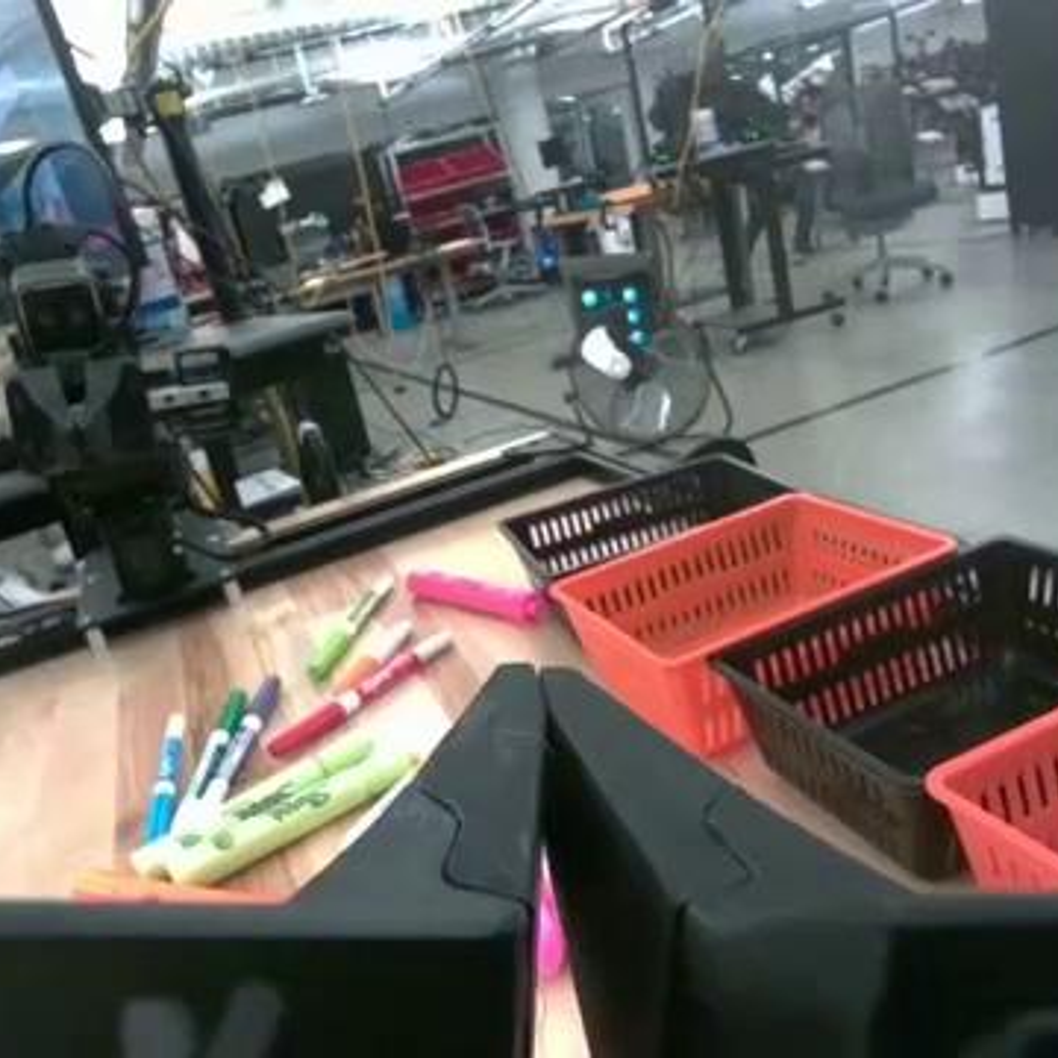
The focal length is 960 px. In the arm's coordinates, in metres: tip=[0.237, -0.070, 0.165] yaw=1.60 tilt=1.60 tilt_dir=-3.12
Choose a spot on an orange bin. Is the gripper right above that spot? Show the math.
Orange bin: pixel (730, 577)
Spot straight below the gripper: below the image
Error right in the image ≈ 0.108 m
Error up in the image ≈ 0.356 m
Image right, in the arm's axes = (cos(yaw), sin(yaw)) = (cos(1.60), sin(1.60)) = (-0.029, 1.000)
Image up, in the arm's axes = (-sin(yaw), cos(yaw)) = (-1.000, -0.029)
Move = error right * image right + error up * image up = 0.108 * (-0.029, 1.000) + 0.356 * (-1.000, -0.029) = (-0.359, 0.098) m
Target = tip + move = (0.237, -0.070) + (-0.359, 0.098) = (-0.122, 0.028) m
Distance to move = sqrt((-0.359)^2 + 0.098^2) = 0.372 m
Lined up (within 0.02 m)? 0.372 >= 0.02, so no
